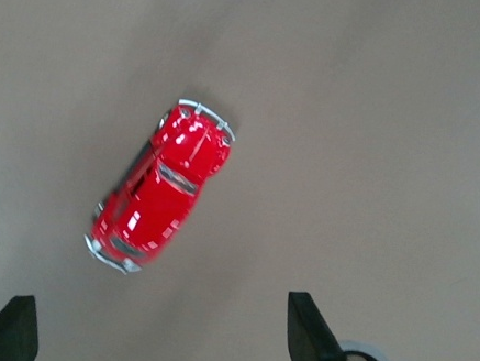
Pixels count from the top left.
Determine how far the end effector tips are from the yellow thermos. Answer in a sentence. This photo doesn't show any yellow thermos.
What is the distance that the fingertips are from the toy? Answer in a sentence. The separation between the fingertips and the toy measures 8cm.
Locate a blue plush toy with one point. This photo doesn't show any blue plush toy.
